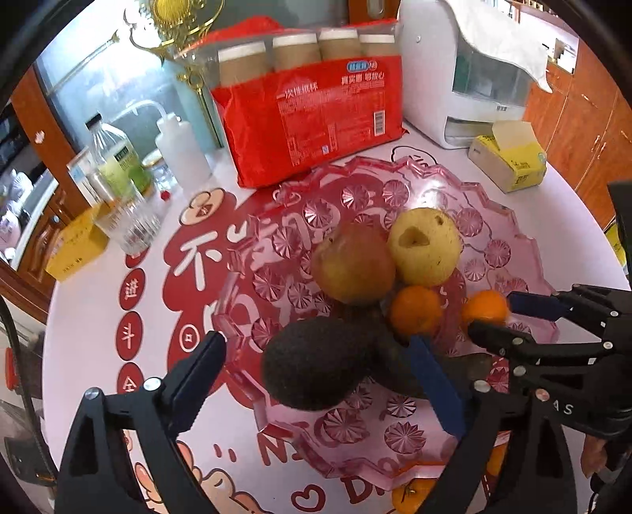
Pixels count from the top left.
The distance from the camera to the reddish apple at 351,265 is 17 centimeters.
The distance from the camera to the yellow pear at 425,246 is 18 centimeters.
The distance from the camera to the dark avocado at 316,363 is 12 centimeters.
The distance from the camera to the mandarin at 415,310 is 17 centimeters.
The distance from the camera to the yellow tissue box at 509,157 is 25 centimeters.
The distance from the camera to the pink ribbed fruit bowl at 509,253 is 17 centimeters.
